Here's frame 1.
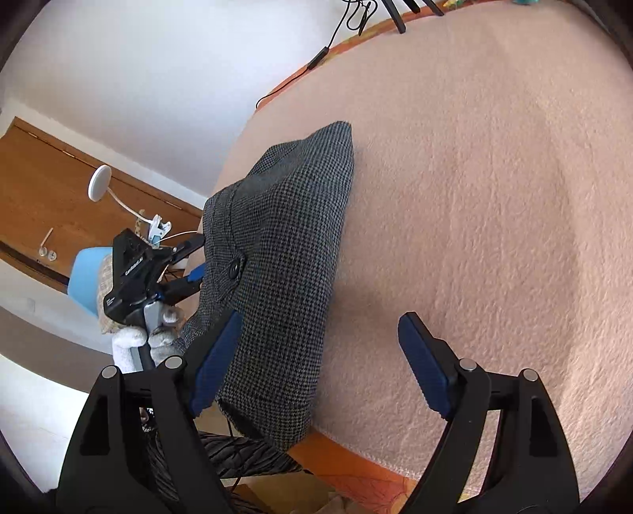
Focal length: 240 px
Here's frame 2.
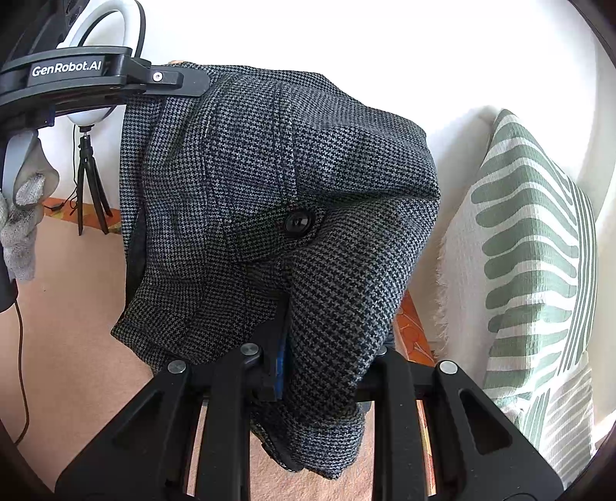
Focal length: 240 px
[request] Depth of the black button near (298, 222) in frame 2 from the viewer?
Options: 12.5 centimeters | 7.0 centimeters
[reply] 12.5 centimeters
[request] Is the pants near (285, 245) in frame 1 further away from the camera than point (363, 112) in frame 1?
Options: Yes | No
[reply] No
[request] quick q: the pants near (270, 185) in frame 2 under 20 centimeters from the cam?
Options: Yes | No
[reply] Yes
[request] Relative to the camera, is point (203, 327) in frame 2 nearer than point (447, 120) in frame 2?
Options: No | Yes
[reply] Yes
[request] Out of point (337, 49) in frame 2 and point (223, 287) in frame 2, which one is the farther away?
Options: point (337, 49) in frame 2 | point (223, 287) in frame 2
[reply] point (337, 49) in frame 2
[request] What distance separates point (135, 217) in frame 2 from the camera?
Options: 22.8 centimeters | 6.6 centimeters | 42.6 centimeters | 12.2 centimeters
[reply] 12.2 centimeters
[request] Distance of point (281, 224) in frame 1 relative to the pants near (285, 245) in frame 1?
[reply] 1.6 centimeters
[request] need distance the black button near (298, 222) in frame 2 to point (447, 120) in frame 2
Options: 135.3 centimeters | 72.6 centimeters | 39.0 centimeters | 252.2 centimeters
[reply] 39.0 centimeters
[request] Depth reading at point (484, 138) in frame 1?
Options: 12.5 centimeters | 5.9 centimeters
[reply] 12.5 centimeters
